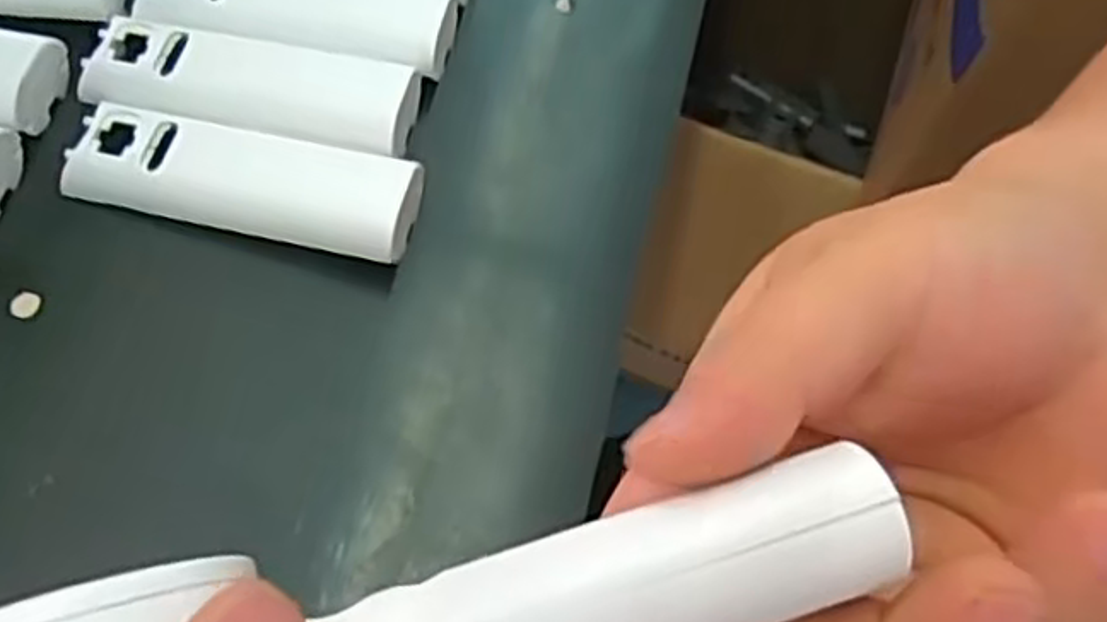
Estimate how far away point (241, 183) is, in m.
0.31
